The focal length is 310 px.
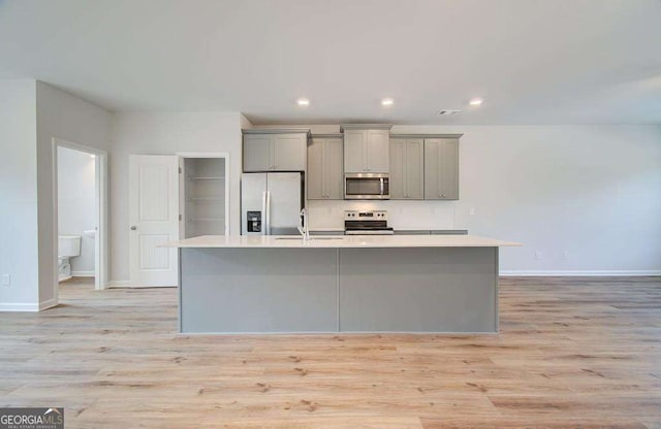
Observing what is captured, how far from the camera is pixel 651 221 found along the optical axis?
17.7 ft

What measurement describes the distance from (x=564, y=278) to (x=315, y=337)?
4663mm

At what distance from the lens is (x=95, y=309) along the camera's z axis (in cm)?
367

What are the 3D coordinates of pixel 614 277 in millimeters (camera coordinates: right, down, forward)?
(4775, 1070, 5238)

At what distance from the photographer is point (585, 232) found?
546cm

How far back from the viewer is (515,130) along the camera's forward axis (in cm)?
546

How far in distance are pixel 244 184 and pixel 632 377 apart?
4.52 m

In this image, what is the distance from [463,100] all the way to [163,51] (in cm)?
359

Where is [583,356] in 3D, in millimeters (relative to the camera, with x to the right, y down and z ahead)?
(2017, 1134, 2484)

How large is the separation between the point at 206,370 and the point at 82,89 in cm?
378

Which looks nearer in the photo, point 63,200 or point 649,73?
point 649,73

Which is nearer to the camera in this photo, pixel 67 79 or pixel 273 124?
pixel 67 79

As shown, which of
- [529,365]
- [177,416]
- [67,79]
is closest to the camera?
[177,416]

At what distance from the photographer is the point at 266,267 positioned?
9.66 ft

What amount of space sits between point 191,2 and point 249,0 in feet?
1.36

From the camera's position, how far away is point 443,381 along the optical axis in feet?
6.97

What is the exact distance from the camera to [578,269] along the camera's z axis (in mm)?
5441

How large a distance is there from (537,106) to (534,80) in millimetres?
1111

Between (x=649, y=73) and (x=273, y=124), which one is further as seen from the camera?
(x=273, y=124)

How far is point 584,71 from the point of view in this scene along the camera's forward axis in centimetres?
331

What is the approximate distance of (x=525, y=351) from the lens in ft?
8.45

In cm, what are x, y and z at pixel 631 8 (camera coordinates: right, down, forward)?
(219, -150, 226)

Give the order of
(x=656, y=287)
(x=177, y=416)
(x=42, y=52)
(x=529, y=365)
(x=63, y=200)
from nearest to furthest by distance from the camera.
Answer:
(x=177, y=416) < (x=529, y=365) < (x=42, y=52) < (x=656, y=287) < (x=63, y=200)
